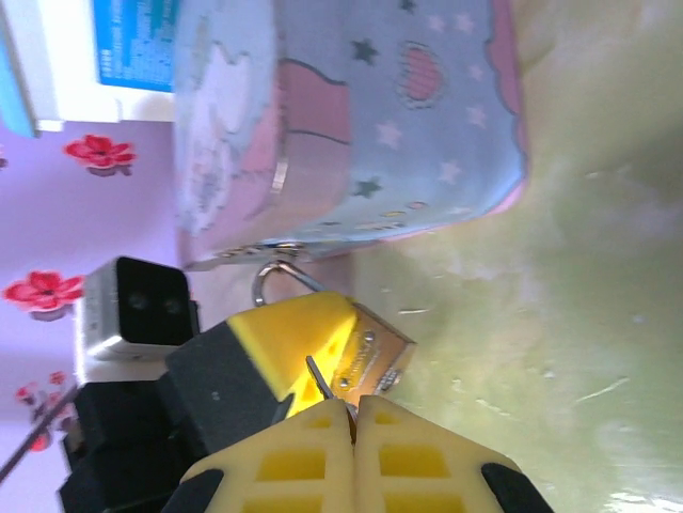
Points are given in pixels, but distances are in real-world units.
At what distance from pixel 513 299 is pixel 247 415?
88mm

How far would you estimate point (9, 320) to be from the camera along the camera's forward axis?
660 mm

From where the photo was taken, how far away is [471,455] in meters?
0.066

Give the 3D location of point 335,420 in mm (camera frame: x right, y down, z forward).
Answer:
(-2, 31, 80)

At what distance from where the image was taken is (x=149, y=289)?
7.45 inches

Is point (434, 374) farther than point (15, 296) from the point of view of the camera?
No

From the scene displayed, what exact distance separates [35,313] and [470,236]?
776mm

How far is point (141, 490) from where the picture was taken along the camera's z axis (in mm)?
129

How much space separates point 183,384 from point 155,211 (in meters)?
0.745

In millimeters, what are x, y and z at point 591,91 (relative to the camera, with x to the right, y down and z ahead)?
(61, -41, 101)

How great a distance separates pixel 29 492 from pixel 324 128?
79.0 cm

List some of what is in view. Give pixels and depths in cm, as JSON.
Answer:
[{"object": "cartoon-printed tin", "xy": [353, 107], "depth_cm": 9.3}, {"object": "thin dark key", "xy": [320, 379], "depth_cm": 12.9}, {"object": "brass padlock", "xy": [376, 354], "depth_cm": 13.6}]

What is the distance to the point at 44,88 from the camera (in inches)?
11.83

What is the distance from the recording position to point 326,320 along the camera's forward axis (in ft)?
0.455

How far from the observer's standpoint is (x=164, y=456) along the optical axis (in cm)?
14.3

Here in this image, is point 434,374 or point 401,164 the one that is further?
point 434,374

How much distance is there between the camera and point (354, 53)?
0.094m

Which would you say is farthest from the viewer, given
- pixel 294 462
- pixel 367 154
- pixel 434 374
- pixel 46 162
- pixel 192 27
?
pixel 46 162
